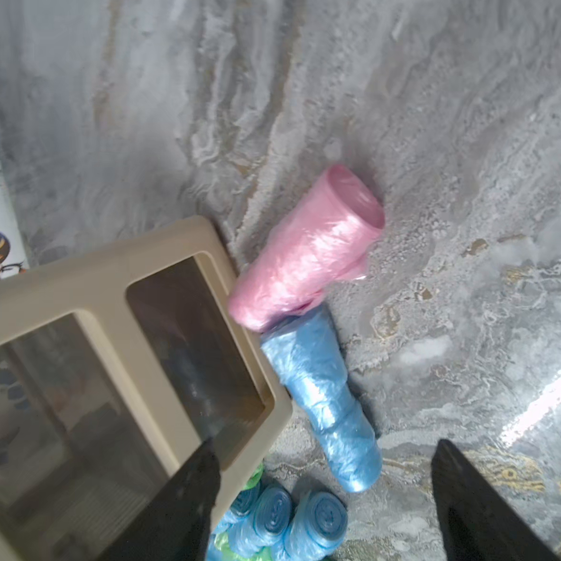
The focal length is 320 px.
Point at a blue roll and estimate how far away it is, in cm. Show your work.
Pixel: (258, 530)
Endpoints: (250, 513), (279, 538)
Apparent size = √((279 - 250)² + (538 - 513)²) = 38 px
Actual size ≈ 3.4 cm
Distance from the camera = focal length · actual size / apparent size = 320 · 3.4 / 38 = 28.6 cm
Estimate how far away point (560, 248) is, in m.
0.132
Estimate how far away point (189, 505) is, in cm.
7.5
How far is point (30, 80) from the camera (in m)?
0.265
